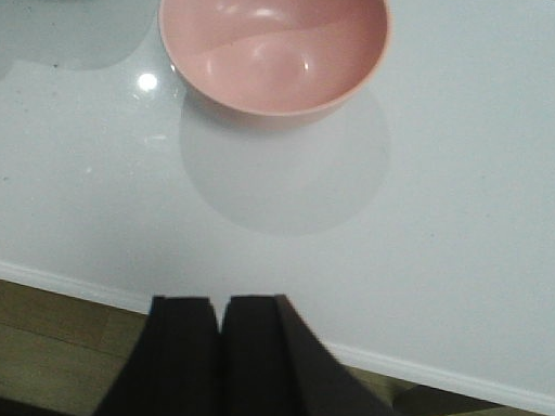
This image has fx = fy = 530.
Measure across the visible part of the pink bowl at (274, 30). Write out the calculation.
Real size ≈ 12.9 cm
Edge pixels: (162, 35), (387, 35)
Size in pixels = 387 - 162 = 225 px
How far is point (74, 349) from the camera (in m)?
1.070
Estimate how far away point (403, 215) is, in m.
0.327
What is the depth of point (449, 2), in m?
0.396
